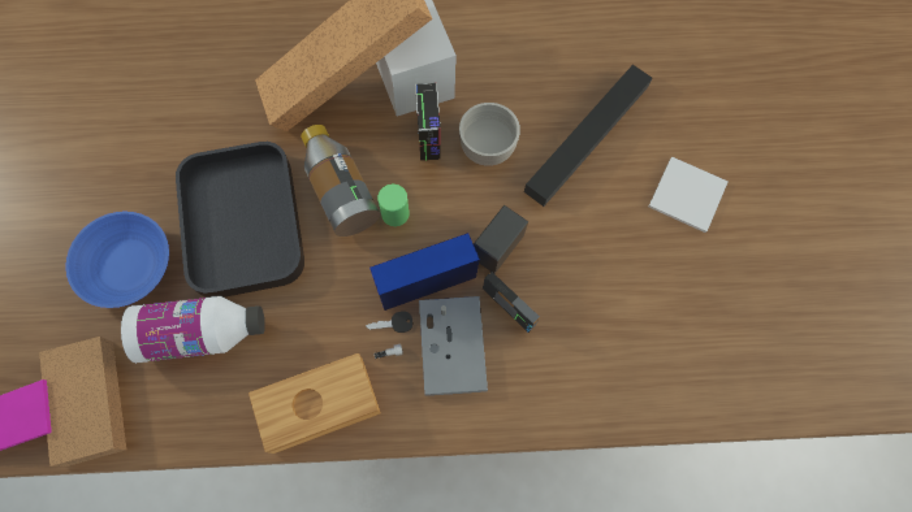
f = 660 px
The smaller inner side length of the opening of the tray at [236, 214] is 11.8 cm.
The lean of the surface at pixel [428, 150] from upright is 0°.
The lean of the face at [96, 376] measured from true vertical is 89°.
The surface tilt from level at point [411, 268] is 0°.
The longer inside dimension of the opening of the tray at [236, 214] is 16.2 cm.
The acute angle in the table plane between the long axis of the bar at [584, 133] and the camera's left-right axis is 50°.
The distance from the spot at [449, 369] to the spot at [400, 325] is 7.4 cm.
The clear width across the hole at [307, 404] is 3.1 cm.
